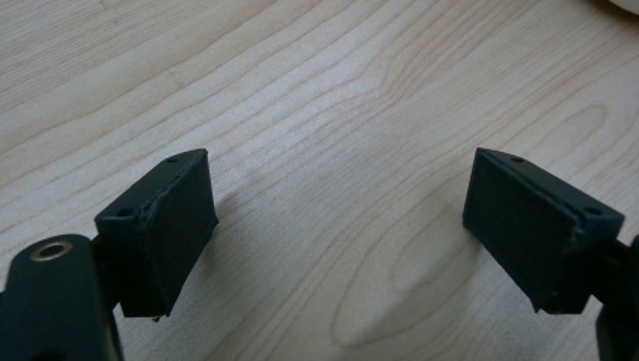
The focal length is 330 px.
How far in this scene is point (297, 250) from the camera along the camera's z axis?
4.00 inches

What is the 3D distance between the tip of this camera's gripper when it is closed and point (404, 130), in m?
0.032

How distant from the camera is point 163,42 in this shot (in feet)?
0.435

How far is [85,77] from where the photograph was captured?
12.4 centimetres

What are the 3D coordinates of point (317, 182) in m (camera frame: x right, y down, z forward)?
(-0.001, 0.001, 0.111)

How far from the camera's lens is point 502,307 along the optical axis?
96 mm

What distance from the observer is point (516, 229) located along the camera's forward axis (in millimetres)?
73

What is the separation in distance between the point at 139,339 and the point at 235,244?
3.6 centimetres

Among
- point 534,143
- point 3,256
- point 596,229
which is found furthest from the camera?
point 534,143

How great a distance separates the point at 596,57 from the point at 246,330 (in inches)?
6.74

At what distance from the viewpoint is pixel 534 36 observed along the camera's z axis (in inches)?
5.51

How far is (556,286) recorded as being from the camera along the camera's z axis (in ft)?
0.207

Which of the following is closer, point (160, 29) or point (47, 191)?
point (47, 191)

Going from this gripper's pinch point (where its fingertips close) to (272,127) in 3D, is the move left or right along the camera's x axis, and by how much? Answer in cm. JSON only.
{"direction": "left", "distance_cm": 2.2}

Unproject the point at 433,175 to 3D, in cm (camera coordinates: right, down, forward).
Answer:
(3.9, -0.2, 11.3)

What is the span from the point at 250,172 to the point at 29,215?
70mm

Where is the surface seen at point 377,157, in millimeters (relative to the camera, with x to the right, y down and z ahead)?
(20, -8, 115)

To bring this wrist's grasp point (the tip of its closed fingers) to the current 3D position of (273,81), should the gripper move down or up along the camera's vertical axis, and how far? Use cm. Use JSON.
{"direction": "up", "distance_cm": 3.4}

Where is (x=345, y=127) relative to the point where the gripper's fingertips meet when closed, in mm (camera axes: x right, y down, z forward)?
(5, -15, 12)

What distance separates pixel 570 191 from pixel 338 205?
0.062 meters

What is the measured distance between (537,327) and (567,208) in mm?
53

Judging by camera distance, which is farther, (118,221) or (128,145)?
(128,145)

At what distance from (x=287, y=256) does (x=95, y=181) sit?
69mm

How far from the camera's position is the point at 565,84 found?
0.130 metres

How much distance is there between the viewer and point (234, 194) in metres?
0.108

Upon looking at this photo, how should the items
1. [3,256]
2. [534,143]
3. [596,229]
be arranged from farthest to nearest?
1. [534,143]
2. [3,256]
3. [596,229]

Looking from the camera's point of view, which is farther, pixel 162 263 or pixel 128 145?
pixel 128 145
